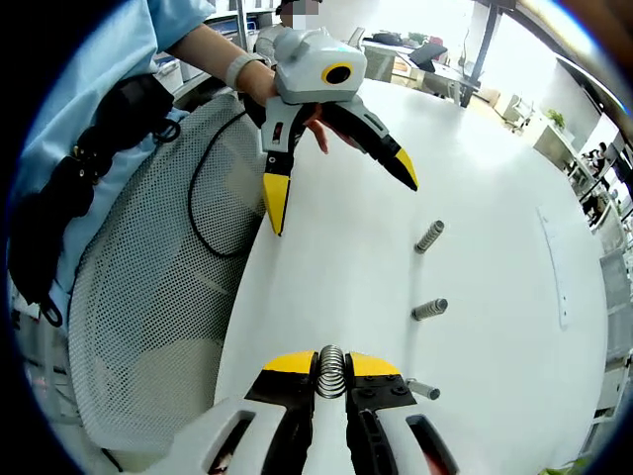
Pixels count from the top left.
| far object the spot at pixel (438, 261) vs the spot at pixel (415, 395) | spot at pixel (438, 261) |
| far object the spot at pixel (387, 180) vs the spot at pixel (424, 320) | spot at pixel (387, 180) |
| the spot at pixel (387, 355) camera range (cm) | 19.9 |
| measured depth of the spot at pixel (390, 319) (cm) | 21.6 |
